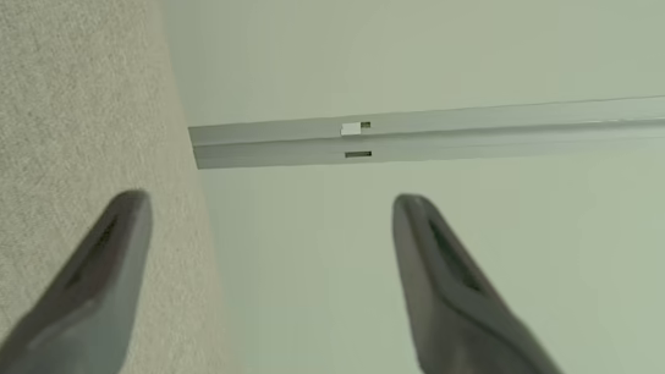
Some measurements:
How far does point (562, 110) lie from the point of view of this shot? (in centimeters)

75.6

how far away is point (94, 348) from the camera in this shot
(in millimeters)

76

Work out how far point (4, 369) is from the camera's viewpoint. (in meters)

0.067

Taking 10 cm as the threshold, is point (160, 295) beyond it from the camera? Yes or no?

yes

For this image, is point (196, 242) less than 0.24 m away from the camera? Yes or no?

no

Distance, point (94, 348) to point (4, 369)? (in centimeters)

1.2

